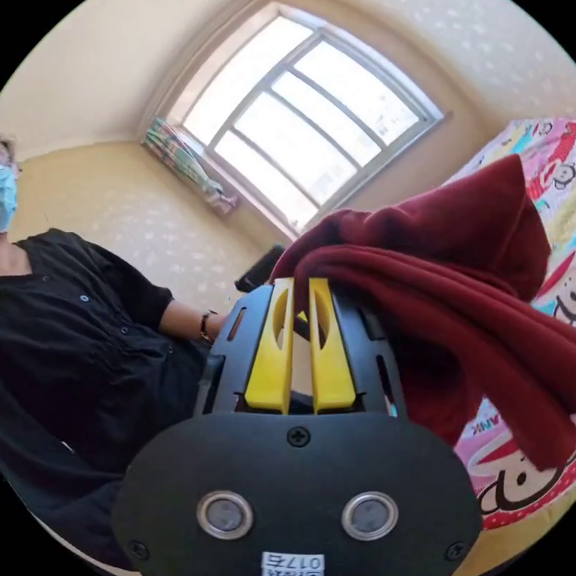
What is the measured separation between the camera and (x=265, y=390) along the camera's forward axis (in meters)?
0.063

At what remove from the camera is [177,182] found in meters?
1.566

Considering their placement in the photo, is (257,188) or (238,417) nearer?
(238,417)

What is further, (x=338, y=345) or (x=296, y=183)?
(x=296, y=183)

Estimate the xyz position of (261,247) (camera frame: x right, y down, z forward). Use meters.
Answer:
(-0.251, -0.381, 1.823)

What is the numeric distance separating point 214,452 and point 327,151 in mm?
1841

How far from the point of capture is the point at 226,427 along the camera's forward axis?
0.152ft

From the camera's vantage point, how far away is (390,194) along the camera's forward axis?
1.248 m

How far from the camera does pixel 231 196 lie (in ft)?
5.340

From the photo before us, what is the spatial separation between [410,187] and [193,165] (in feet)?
5.927

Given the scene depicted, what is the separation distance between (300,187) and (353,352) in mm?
1803

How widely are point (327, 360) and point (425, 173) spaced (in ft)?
5.399

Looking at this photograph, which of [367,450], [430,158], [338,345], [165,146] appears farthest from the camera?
[165,146]

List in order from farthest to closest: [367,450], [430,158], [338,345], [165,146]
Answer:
1. [165,146]
2. [430,158]
3. [338,345]
4. [367,450]

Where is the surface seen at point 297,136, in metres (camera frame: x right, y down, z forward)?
(0.068, -1.289, 1.398)

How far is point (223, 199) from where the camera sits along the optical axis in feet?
5.183

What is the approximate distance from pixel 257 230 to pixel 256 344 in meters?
1.782

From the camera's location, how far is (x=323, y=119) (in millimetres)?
1265

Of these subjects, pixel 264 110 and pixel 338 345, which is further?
pixel 264 110

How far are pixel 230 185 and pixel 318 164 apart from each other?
2.631 feet

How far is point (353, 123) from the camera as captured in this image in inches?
48.00

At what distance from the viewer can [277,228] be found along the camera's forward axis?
1.686 meters

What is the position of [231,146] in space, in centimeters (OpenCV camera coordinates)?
(-55.6, -134.8, 157.5)
